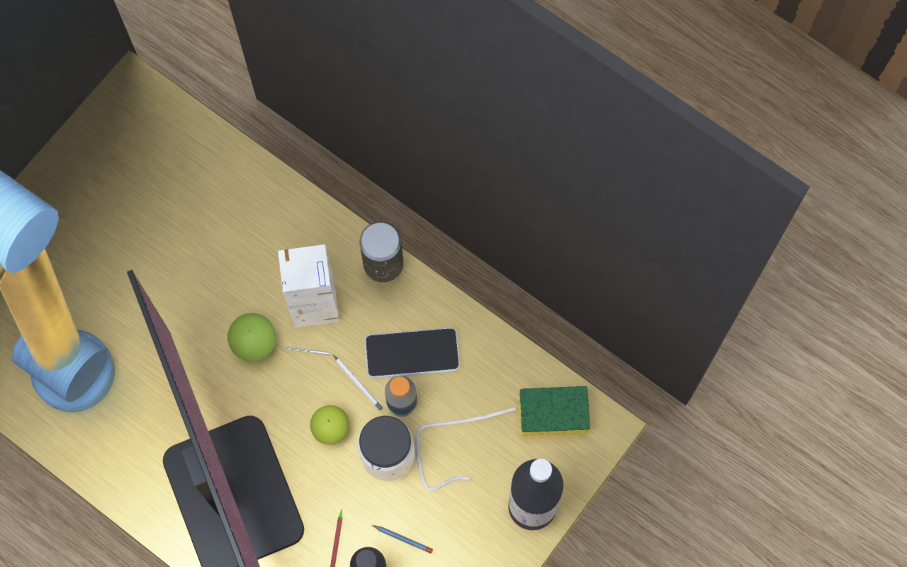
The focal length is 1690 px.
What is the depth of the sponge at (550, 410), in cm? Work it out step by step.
Physical span ≈ 10.7 cm
Endpoints: (520, 412), (588, 409)
Apparent span = √((588 - 520)² + (412 - 409)²) = 68 px
Distance from the camera = focal length × physical span / apparent span = 1690 × 10.7 / 68 = 265.9 cm
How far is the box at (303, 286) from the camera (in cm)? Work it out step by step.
Physical span ≈ 7.8 cm
Endpoints: (283, 289), (334, 282)
Apparent span = √((334 - 283)² + (289 - 282)²) = 51 px
Distance from the camera = focal length × physical span / apparent span = 1690 × 7.8 / 51 = 258.5 cm
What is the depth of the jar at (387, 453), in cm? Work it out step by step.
Physical span ≈ 10.4 cm
Endpoints: (378, 417), (394, 479)
Apparent span = √((394 - 378)² + (479 - 417)²) = 64 px
Distance from the camera = focal length × physical span / apparent span = 1690 × 10.4 / 64 = 274.6 cm
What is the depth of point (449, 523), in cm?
264.2
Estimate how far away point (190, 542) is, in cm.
263.4
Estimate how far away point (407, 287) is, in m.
2.756
